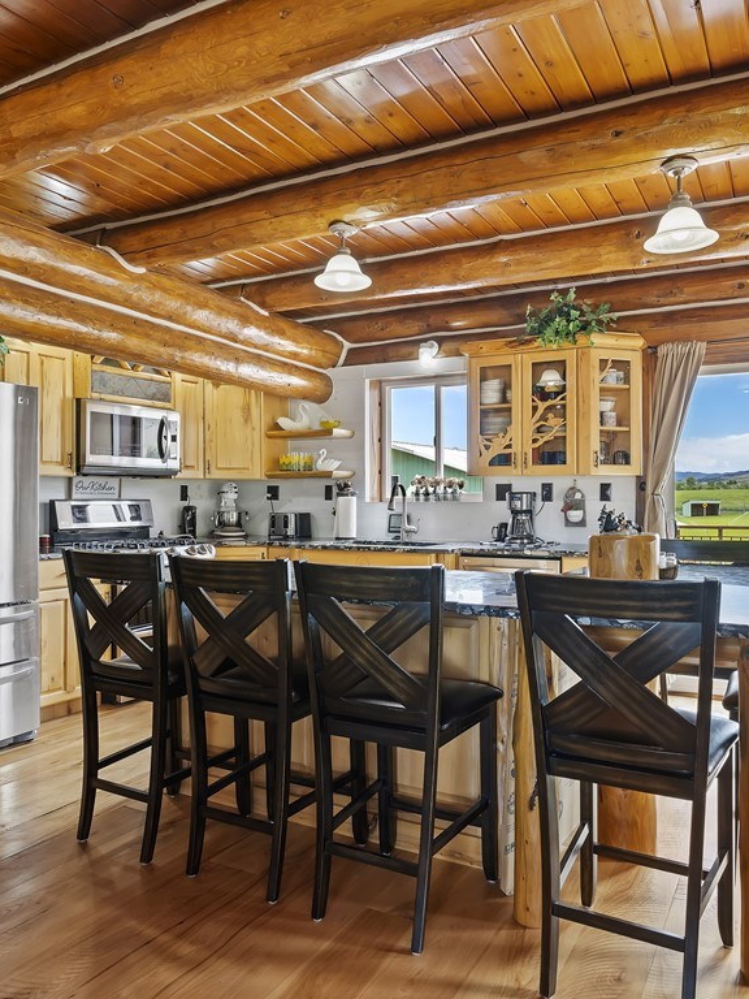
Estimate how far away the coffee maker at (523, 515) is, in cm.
529.7
